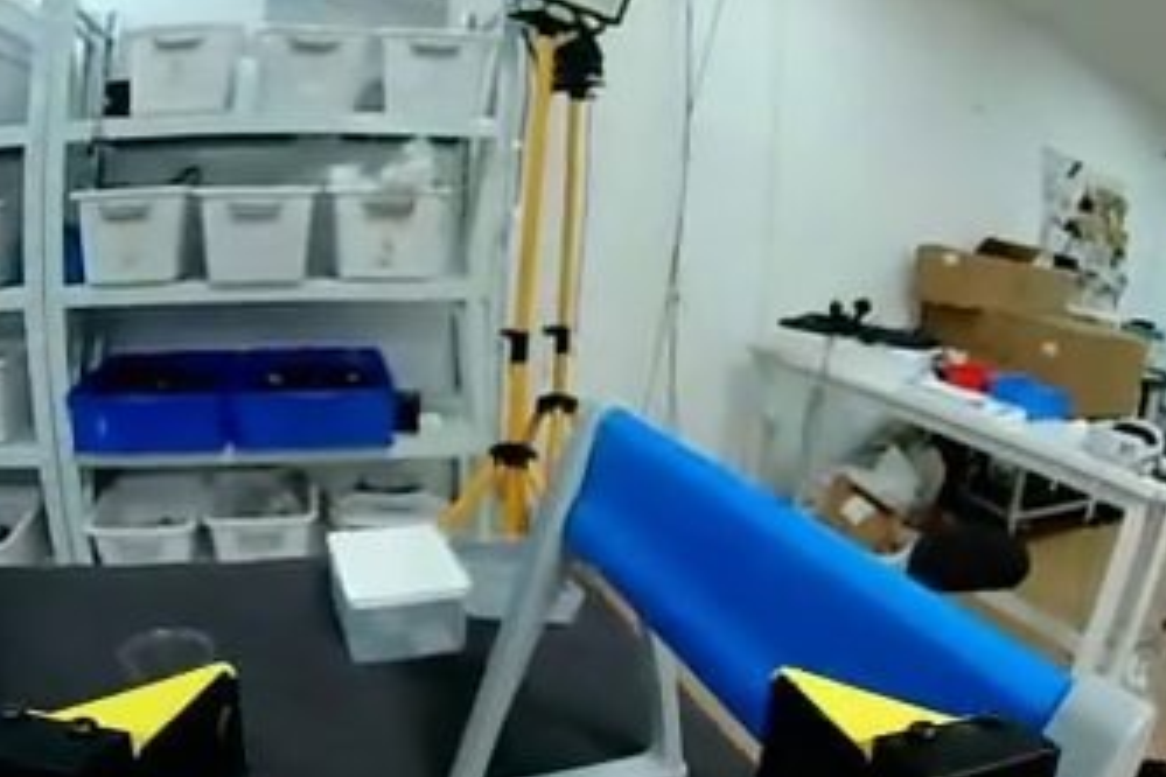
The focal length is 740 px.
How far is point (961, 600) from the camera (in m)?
2.172
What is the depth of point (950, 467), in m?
2.821
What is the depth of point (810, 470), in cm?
294.3
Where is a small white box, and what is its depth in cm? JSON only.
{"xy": [397, 579], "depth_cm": 59.8}
